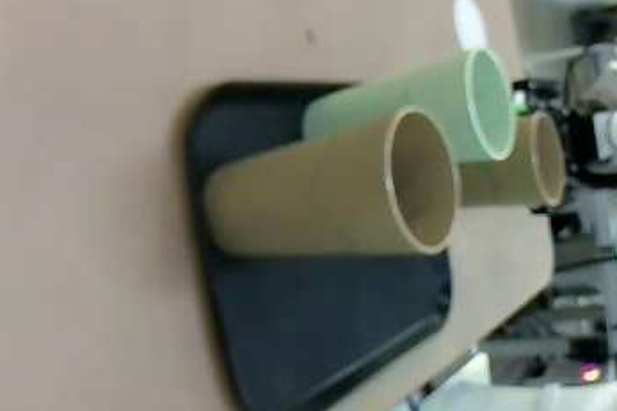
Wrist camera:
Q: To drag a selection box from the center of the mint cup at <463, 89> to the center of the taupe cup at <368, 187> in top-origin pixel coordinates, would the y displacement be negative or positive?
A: positive
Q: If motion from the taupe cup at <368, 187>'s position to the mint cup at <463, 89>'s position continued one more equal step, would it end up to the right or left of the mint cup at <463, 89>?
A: right
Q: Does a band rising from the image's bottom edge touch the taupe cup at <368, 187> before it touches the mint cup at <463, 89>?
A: yes
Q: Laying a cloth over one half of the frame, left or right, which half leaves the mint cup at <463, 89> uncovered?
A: left
